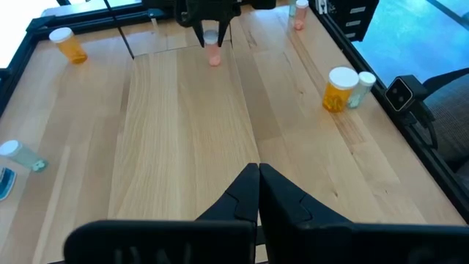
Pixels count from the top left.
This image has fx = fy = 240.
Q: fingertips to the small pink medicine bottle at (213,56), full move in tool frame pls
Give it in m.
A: In the gripper frame, the offset from the fingertips to the small pink medicine bottle at (213,56) is 0.052 meters left, 0.043 meters up and 0.341 meters forward.
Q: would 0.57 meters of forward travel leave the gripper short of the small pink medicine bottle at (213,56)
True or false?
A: False.
